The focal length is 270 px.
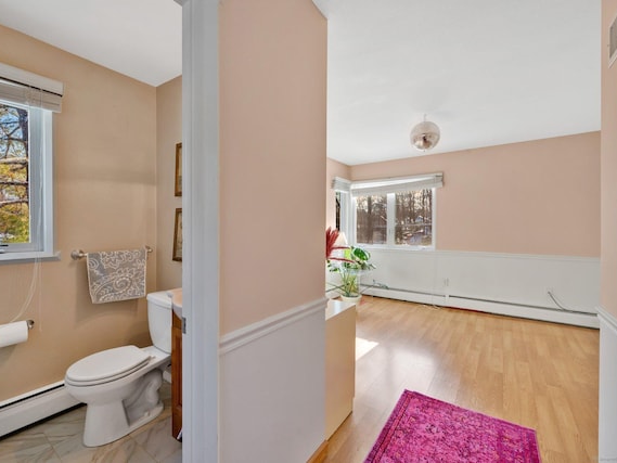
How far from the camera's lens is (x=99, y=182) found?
1905 millimetres

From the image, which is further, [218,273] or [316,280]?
[316,280]

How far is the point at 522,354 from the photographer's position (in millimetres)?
2645

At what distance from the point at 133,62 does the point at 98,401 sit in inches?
83.4

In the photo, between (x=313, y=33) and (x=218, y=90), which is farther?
(x=313, y=33)

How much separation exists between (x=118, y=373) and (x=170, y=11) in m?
1.95

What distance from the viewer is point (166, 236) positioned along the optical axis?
2.16 meters

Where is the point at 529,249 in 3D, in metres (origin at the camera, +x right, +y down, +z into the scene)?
(2.82, 0.23, 3.55)

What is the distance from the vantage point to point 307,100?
1354 mm

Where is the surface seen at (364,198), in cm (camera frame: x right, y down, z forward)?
(100, -58, 489)

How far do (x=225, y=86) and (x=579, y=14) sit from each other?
1871 mm

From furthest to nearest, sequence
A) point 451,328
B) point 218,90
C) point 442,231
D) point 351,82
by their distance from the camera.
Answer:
point 442,231 → point 451,328 → point 351,82 → point 218,90

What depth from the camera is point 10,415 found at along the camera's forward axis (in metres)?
1.53

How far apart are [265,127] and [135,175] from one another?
1528 mm

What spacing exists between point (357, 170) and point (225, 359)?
14.3ft

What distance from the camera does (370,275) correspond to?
186 inches

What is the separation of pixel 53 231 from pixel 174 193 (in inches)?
29.7

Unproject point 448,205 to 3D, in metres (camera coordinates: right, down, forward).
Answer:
(2.06, -0.38, 4.07)

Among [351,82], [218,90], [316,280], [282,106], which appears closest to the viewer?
[218,90]

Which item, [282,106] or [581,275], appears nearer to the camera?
[282,106]

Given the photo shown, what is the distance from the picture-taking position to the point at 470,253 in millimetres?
3911

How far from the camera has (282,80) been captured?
1.19 metres

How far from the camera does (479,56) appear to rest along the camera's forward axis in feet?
5.92
